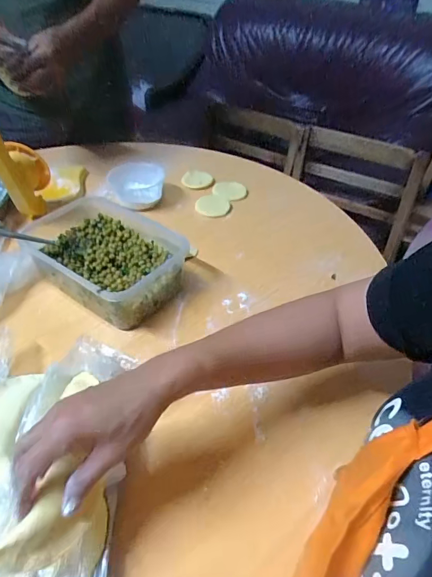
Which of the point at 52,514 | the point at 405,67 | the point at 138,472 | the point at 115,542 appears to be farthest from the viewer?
the point at 405,67

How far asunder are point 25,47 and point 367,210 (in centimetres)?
91.8

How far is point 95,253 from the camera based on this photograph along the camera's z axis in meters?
0.649

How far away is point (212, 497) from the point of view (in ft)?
1.356

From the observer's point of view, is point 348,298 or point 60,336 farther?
point 60,336

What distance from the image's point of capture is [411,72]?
57.74 inches

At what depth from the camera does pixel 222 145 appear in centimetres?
117.8

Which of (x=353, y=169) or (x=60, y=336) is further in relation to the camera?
(x=353, y=169)

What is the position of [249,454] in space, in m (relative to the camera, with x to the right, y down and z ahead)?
(0.038, 0.186, 0.444)

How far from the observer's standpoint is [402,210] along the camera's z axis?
1132 millimetres

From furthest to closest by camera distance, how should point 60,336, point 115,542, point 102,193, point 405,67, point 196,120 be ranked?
point 405,67 > point 196,120 > point 102,193 > point 60,336 > point 115,542

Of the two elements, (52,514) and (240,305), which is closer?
(52,514)

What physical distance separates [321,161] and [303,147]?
69 mm

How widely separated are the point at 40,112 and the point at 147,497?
0.831 meters

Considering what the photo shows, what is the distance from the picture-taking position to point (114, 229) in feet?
2.168

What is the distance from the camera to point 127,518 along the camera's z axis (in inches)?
15.28

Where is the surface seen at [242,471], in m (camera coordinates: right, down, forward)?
(0.029, 0.199, 0.432)

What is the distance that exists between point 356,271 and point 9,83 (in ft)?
2.414

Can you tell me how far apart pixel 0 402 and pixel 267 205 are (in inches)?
23.50

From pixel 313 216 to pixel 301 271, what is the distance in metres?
0.190

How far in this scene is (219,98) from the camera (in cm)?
97.5

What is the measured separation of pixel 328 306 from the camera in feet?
1.341

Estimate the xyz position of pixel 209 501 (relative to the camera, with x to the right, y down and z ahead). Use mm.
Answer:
(-7, 220, 411)
